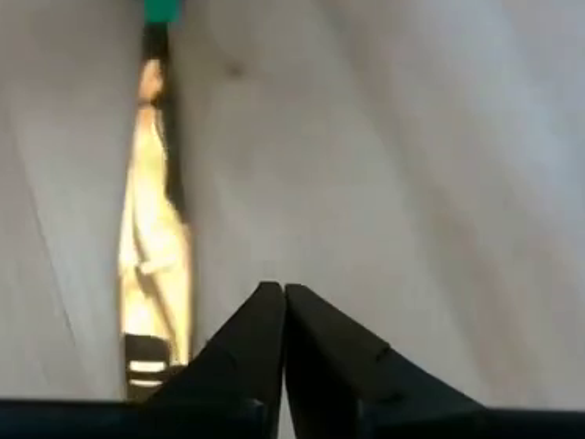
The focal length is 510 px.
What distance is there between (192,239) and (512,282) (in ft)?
0.265

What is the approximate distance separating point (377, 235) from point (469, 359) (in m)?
0.037

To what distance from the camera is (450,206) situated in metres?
0.136

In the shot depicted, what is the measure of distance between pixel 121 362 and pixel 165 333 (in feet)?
0.047

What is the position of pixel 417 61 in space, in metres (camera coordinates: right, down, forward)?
(0.034, -0.043, 0.144)

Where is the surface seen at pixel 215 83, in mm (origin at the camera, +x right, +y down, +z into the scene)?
(-22, -38, 140)

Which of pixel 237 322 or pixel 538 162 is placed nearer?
pixel 237 322

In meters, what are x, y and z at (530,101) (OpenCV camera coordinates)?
(0.063, -0.031, 0.143)

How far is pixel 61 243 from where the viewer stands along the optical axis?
0.421 feet

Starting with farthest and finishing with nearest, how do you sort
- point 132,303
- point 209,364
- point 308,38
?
point 308,38 → point 132,303 → point 209,364

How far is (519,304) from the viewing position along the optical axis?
132 mm

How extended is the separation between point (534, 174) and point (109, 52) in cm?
12.0

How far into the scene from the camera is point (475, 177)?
13.8 cm

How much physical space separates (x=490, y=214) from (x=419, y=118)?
0.101 ft

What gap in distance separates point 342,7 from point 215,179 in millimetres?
61

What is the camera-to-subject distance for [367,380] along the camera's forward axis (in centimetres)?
6.6

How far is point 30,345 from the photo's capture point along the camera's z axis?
123 mm

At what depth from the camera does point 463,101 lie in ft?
0.466

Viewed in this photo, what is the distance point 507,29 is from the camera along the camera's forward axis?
14.7cm

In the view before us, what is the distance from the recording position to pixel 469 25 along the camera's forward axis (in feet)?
0.481

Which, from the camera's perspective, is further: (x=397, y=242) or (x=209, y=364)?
(x=397, y=242)

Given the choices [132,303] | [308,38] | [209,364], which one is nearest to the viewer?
[209,364]

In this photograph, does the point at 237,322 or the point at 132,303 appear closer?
the point at 237,322
